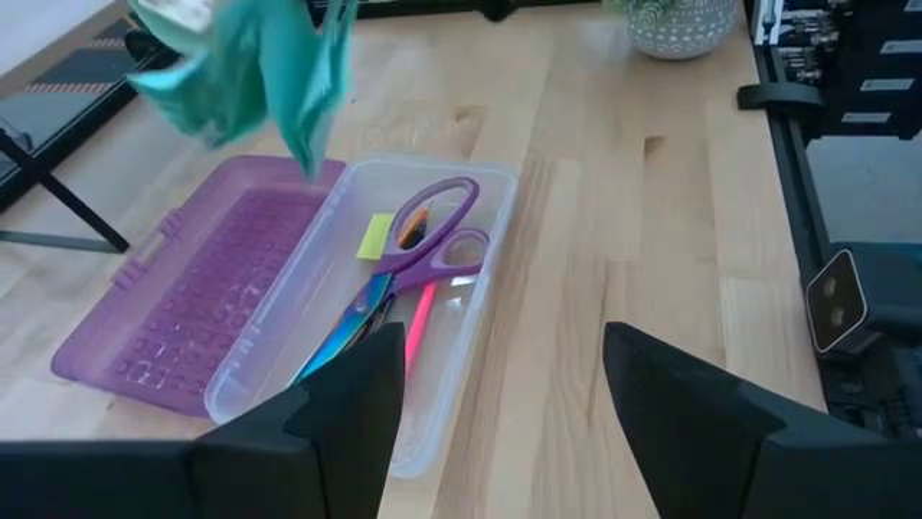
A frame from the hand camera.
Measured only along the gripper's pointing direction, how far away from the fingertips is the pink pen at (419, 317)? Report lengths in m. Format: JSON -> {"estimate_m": 0.174}
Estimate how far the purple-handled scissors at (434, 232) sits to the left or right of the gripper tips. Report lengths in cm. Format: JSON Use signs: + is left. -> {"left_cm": 3.2}
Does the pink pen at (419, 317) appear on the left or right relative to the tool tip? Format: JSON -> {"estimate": "left"}
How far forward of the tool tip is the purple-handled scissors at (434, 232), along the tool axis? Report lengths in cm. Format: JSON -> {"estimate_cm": 21.2}
